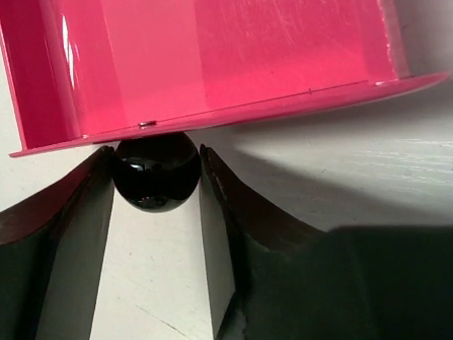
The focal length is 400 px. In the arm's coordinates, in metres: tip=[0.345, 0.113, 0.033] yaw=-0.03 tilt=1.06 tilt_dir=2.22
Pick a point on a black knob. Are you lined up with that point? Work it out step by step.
Black knob: pixel (156, 170)
Going straight down, the gripper lands at: (196, 148)
Gap right in the image ≈ 0.017 m (measured in the arm's xy plane; from this camera angle, the point appears left of the landing spot)
Gap up in the image ≈ 0.002 m
Image right, in the arm's axes = (cos(yaw), sin(yaw)) = (cos(-0.03), sin(-0.03)) = (1.000, -0.030)
Image up, in the arm's axes = (-sin(yaw), cos(yaw)) = (0.030, 1.000)
Move = gap right × image right + gap up × image up = 0.017 × (1.000, -0.030) + 0.002 × (0.030, 1.000) = (0.017, 0.001) m
New position = tip + move = (0.345, 0.113) + (0.017, 0.001) = (0.362, 0.114) m
Distance to move = √(0.017² + 0.001²) = 0.017 m
Lined up (within 0.02 m)? 0.017 < 0.02, so yes
